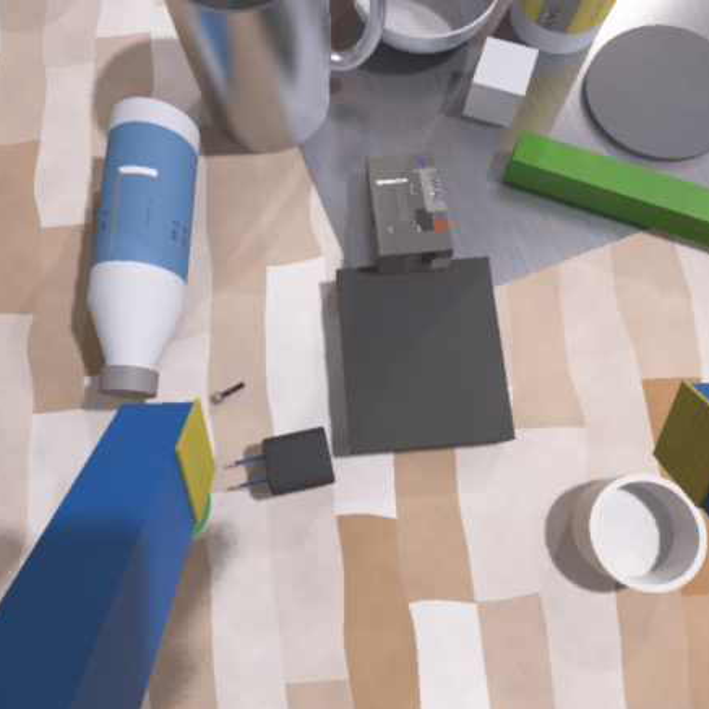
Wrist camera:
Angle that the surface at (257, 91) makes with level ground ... 88°
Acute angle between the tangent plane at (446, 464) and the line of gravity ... 90°
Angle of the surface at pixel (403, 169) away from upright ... 77°
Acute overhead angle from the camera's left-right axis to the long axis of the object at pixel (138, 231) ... 89°
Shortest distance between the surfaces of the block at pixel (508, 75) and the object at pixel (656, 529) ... 0.23 meters
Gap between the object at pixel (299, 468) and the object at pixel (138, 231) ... 0.06 meters
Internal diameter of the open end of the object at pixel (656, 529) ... 0.05 meters
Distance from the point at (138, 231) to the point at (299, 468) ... 0.15 meters
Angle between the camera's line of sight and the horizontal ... 75°
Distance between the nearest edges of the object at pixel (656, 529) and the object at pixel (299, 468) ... 0.13 meters
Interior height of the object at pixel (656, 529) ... 0.02 meters
